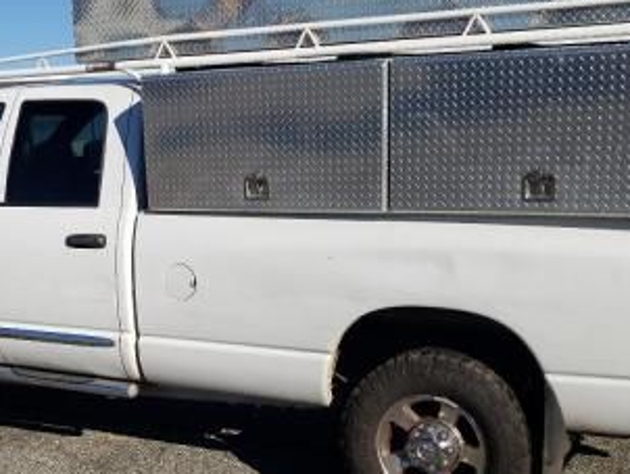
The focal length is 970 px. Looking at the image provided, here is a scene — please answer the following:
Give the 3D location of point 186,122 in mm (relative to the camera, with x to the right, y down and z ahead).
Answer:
(-593, -526, 4506)

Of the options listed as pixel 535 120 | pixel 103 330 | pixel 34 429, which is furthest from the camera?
pixel 34 429

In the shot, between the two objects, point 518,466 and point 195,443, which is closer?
point 518,466

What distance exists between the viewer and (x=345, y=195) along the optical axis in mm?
4260

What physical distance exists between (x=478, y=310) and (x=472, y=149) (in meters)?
0.65

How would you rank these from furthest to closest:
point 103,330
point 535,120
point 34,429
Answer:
point 34,429
point 103,330
point 535,120

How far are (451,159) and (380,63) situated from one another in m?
0.49

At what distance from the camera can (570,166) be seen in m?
3.88

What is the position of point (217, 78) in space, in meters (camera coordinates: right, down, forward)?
(-0.44, -0.70, 4.41)

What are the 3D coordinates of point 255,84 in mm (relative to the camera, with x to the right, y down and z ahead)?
(-266, -664, 4350)

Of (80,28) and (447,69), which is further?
(80,28)

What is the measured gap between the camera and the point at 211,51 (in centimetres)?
573

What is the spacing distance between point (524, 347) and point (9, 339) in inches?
107

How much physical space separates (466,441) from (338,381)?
0.72 m

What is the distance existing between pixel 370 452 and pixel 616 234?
1.38 metres

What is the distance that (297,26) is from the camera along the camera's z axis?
5.24 metres

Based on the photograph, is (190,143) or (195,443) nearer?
(190,143)

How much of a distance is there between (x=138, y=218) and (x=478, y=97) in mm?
1725

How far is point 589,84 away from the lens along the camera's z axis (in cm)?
382

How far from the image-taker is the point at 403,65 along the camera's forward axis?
4105mm

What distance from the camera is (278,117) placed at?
433cm

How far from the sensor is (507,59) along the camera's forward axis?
394 cm

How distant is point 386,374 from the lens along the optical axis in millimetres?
4301
